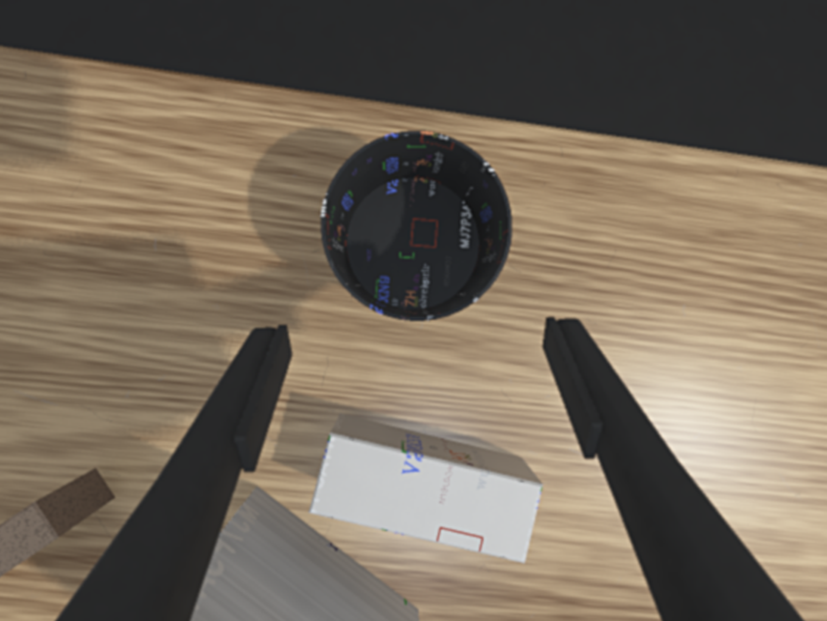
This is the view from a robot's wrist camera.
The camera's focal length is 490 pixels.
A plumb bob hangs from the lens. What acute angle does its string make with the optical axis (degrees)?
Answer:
2
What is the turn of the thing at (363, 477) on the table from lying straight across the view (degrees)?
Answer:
15
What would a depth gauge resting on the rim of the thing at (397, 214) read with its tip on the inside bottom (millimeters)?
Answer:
50
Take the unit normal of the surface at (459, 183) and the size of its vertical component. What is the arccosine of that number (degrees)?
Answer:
88
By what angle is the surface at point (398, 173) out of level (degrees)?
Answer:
86
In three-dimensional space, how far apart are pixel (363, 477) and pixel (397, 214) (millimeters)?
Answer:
101
